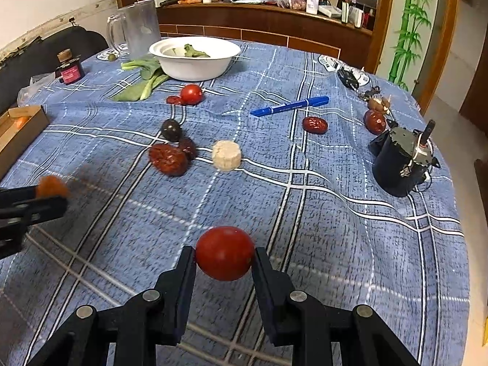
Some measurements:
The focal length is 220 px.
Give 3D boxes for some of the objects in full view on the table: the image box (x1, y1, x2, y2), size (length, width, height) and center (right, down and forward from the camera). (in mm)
1. dried red date: [149, 144, 189, 176]; [41, 22, 20]; [-72, -20, 203] mm

